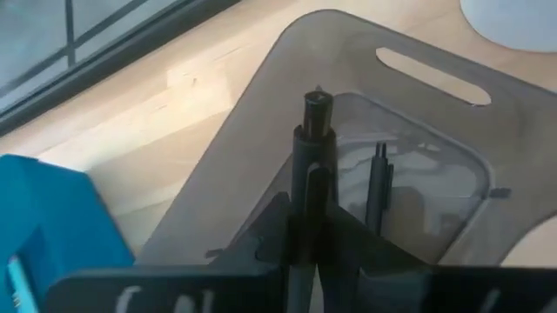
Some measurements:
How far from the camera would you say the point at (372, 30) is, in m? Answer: 0.134 m
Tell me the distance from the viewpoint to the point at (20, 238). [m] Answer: 0.318 m
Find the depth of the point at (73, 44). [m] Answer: 1.869 m
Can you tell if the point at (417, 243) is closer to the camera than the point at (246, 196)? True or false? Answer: True
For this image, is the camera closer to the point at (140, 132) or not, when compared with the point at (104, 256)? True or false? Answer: False
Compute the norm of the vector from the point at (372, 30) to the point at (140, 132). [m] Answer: 0.245 m
